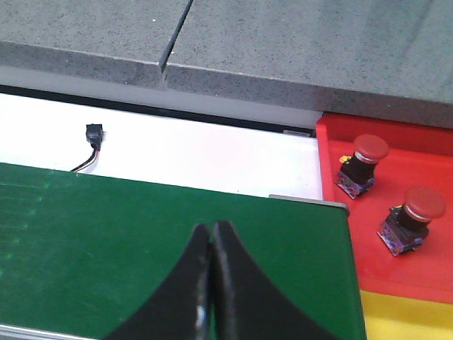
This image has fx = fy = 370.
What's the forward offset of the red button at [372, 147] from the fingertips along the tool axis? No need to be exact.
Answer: ~0.29 m
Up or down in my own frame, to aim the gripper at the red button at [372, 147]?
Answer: down
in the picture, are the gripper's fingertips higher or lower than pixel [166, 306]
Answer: higher
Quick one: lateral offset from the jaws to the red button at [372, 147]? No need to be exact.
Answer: 0.17 m right
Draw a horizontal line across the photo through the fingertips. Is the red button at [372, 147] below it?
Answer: no
